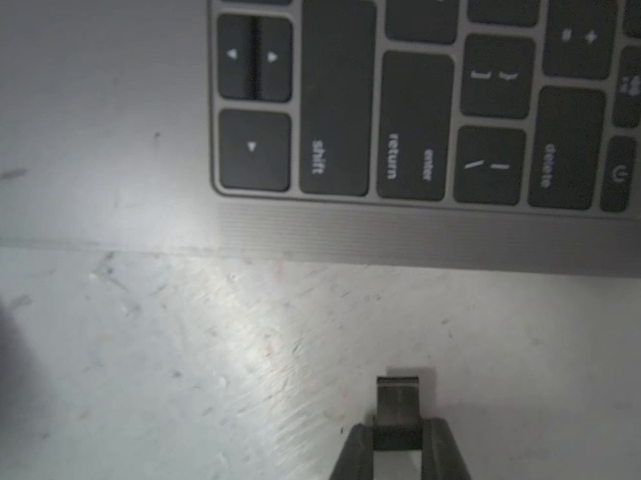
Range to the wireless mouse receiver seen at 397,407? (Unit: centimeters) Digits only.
8.8

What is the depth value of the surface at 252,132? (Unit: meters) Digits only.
0.074

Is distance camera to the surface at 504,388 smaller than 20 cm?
yes

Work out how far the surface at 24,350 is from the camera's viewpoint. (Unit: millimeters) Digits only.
97

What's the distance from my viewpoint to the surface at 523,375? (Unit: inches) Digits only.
3.4

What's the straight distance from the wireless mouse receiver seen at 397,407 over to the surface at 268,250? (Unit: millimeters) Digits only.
53

